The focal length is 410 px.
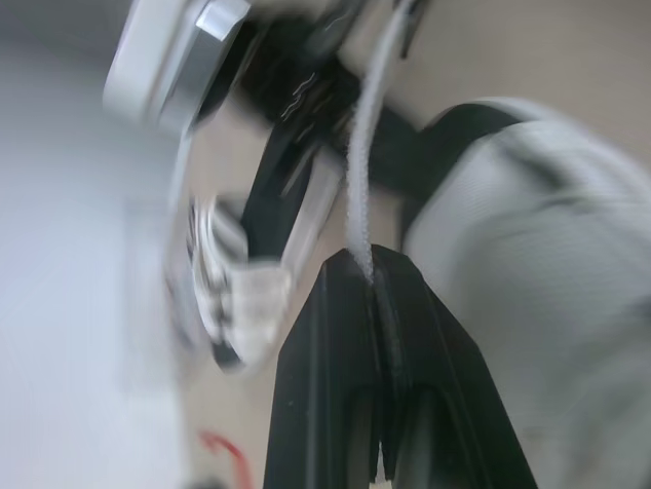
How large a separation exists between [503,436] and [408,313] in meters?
0.02

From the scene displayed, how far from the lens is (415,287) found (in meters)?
0.07

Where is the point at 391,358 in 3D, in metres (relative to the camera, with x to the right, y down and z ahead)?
(0.010, 0.017, 0.062)

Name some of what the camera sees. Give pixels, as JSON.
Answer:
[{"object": "white strap", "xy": [359, 151]}]

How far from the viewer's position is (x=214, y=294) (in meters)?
0.30

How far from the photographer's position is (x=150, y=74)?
0.343ft

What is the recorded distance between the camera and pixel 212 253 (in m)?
0.31

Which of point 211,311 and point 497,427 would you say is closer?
point 497,427

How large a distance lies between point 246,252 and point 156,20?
0.23 meters

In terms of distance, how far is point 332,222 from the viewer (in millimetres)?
280

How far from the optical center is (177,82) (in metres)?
0.11

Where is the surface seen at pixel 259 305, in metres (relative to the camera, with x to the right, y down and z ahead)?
(-0.051, 0.047, 0.317)

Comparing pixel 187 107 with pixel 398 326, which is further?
pixel 187 107

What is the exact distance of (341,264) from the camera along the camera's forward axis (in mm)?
79

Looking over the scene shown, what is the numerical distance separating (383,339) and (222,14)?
9.4 centimetres

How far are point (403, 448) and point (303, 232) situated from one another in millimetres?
230

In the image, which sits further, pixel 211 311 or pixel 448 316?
pixel 211 311

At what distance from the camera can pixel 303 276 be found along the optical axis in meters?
0.31
